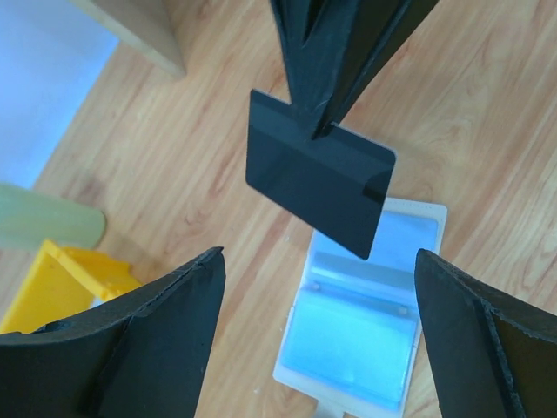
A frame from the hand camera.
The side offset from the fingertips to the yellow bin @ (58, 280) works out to 27 cm left.
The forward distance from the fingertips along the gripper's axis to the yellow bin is 10 cm.
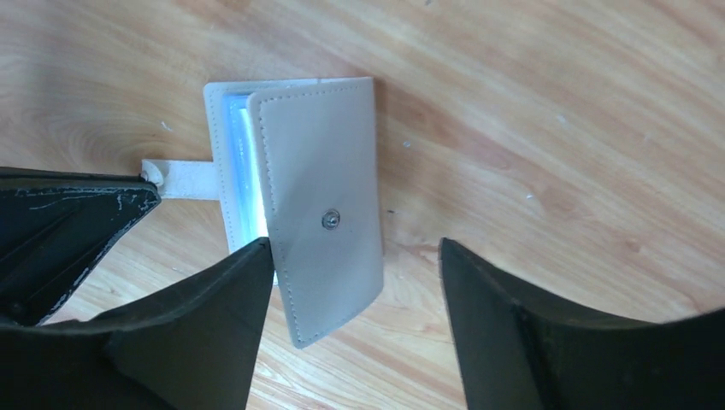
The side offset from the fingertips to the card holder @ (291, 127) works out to 2 cm left.
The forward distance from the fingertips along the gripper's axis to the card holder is 2 cm.
